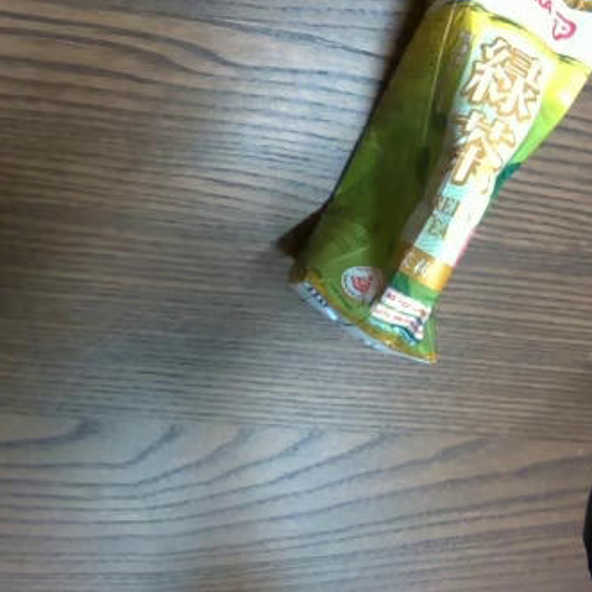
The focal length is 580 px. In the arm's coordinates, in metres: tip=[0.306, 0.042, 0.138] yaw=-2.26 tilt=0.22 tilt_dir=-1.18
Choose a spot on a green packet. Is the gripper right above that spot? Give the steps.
Green packet: at (514, 34)
Where the gripper would land: (232, 277)
Offset right in the image ≈ 0.083 m
Offset up in the image ≈ 0.086 m
Image right, in the arm's axes = (cos(yaw), sin(yaw)) = (cos(-2.26), sin(-2.26)) = (-0.636, -0.772)
Image up, in the arm's axes = (-sin(yaw), cos(yaw)) = (0.772, -0.636)
Move = offset right × image right + offset up × image up = 0.083 × (-0.636, -0.772) + 0.086 × (0.772, -0.636) = (0.014, -0.119) m
Target = tip + move = (0.306, 0.042) + (0.014, -0.119) = (0.320, -0.077) m
Distance to move = √(0.014² + (-0.119)²) = 0.120 m
Lined up (within 0.02 m)? 0.120 ≥ 0.02, so no
